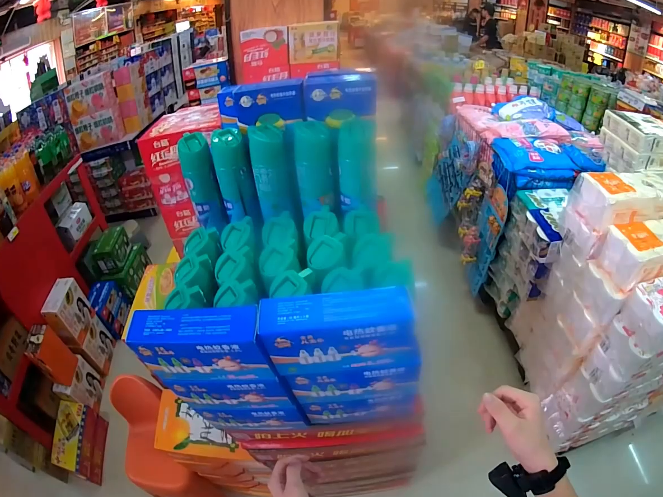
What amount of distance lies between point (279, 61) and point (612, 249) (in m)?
1.708

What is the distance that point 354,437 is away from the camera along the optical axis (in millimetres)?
640

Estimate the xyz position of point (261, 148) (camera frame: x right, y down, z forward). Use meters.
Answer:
(-0.125, -0.166, 0.563)

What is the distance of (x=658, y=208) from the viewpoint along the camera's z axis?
0.748 meters

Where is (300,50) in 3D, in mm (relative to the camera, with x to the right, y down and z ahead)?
(-211, -1000, 1565)

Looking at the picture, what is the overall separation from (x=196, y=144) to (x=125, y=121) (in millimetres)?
2678

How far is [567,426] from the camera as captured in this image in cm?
89.7

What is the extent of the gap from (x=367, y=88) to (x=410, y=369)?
0.448 meters

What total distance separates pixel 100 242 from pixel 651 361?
2.836m

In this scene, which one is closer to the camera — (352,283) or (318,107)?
(352,283)

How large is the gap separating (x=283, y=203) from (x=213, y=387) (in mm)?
337

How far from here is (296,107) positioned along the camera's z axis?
562 millimetres

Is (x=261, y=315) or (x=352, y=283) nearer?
(x=261, y=315)

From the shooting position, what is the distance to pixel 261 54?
1572 mm

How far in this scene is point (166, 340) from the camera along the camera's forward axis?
0.378m

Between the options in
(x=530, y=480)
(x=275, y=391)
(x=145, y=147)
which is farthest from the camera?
(x=145, y=147)

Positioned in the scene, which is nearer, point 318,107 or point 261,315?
point 261,315

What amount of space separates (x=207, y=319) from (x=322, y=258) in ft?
0.617

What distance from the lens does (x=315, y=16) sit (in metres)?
1.579

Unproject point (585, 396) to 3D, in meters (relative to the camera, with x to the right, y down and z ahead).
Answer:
(0.809, 0.527, 0.839)

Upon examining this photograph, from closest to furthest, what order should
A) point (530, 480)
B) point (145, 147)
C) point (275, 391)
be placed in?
point (530, 480), point (275, 391), point (145, 147)

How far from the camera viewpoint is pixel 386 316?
1.243 ft

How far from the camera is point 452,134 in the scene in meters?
2.058
